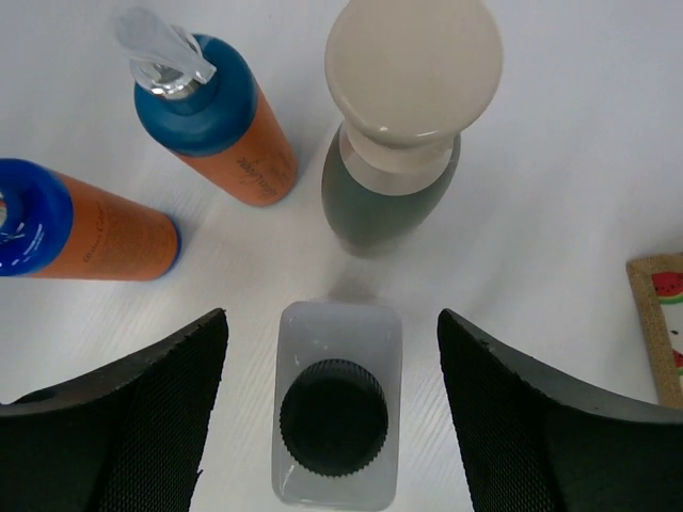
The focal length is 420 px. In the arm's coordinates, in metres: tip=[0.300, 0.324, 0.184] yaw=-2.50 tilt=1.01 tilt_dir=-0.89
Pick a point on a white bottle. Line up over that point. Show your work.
White bottle: pixel (413, 68)
Where the gripper would land: (332, 316)
Error right in the image ≈ 0.025 m
Error up in the image ≈ 0.066 m
Image right, in the arm's axes = (cos(yaw), sin(yaw)) = (cos(-2.50), sin(-2.50)) = (-0.801, -0.598)
Image up, in the arm's axes = (-sin(yaw), cos(yaw)) = (0.598, -0.801)
Move = error right × image right + error up × image up = 0.025 × (-0.801, -0.598) + 0.066 × (0.598, -0.801) = (0.019, -0.068) m
Goal = tip + move = (0.300, 0.324) + (0.019, -0.068) = (0.319, 0.256) m
Length of the move = √(0.019² + (-0.068)²) = 0.071 m
Lined up to begin with (within 0.02 m)? 0.071 ≥ 0.02, so no
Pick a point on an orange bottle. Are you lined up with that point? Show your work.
Orange bottle: pixel (65, 228)
Where the gripper would land: (332, 316)
Error right in the image ≈ -0.127 m
Error up in the image ≈ 0.039 m
Image right, in the arm's axes = (cos(yaw), sin(yaw)) = (cos(-2.50), sin(-2.50)) = (-0.801, -0.598)
Image up, in the arm's axes = (-sin(yaw), cos(yaw)) = (0.598, -0.801)
Move = error right × image right + error up × image up = -0.127 × (-0.801, -0.598) + 0.039 × (0.598, -0.801) = (0.125, 0.045) m
Goal = tip + move = (0.300, 0.324) + (0.125, 0.045) = (0.425, 0.369) m
Length of the move = √(0.125² + 0.045²) = 0.133 m
Lined up (within 0.02 m)? 0.133 ≥ 0.02, so no
